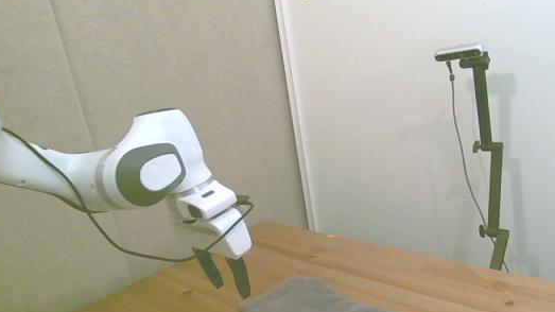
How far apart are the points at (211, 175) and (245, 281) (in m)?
0.198
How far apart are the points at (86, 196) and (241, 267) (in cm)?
26.8
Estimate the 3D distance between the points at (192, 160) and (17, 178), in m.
0.231
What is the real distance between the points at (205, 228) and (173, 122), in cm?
18.6
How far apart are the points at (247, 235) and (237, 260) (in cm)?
6.3
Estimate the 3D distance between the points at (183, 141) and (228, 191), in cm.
10.7
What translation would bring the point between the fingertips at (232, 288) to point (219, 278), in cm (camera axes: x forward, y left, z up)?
2.5, 3.2, 1.2
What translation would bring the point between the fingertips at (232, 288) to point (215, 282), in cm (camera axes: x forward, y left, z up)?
2.0, 3.7, 0.5
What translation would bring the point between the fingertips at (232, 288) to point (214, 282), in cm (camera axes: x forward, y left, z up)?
1.8, 3.9, 0.5
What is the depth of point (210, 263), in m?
0.798
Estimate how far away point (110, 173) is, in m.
0.587
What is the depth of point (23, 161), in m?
0.554
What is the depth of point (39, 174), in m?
0.575
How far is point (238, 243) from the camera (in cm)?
67.7
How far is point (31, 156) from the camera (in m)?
0.565
